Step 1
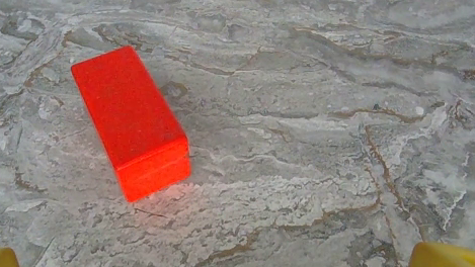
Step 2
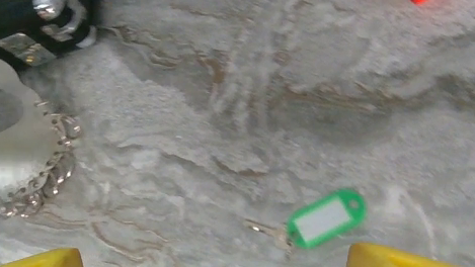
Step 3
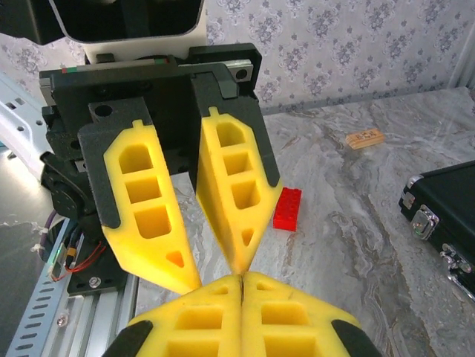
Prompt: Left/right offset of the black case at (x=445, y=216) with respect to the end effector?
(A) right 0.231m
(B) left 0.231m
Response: A

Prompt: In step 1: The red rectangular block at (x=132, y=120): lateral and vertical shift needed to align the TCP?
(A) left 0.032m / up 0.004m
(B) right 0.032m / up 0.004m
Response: A

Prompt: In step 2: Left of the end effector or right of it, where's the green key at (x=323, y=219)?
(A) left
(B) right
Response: B

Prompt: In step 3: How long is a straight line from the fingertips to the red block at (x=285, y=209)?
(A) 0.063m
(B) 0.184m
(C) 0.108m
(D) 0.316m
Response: D

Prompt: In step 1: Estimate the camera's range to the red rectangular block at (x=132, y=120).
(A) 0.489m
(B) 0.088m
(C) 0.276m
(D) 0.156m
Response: D

